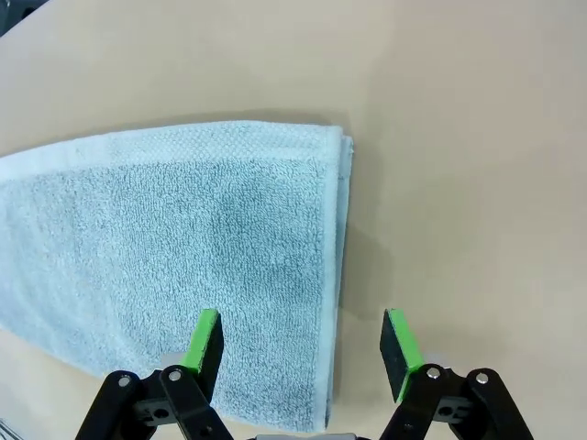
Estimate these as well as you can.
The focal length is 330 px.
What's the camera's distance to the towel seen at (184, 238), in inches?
6.5 in

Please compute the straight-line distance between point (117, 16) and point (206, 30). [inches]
2.6 in

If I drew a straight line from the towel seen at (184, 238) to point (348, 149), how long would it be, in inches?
3.6 in

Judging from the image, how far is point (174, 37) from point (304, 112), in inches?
3.2 in

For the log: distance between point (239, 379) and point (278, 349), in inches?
1.4 in

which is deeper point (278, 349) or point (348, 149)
point (278, 349)

